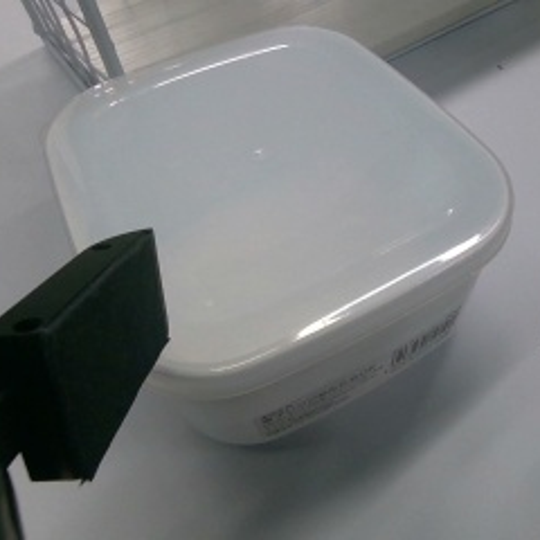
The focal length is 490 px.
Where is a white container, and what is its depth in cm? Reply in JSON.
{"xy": [354, 259], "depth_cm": 12.3}
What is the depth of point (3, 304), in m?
0.187
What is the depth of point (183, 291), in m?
0.122
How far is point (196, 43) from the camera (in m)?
0.269
